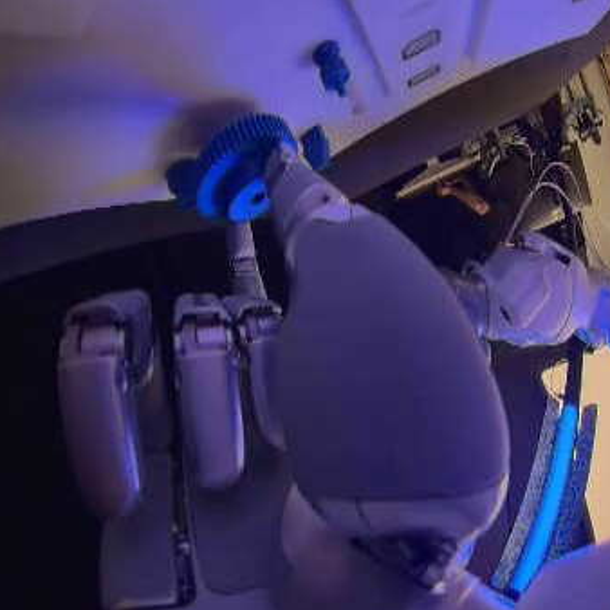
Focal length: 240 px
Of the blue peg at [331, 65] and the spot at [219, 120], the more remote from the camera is the spot at [219, 120].
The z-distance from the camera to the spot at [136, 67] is 55 mm.
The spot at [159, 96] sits 74 mm from the camera.
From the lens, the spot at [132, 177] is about 116 mm away.
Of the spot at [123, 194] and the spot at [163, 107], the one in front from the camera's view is the spot at [163, 107].
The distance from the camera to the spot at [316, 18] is 69 mm.
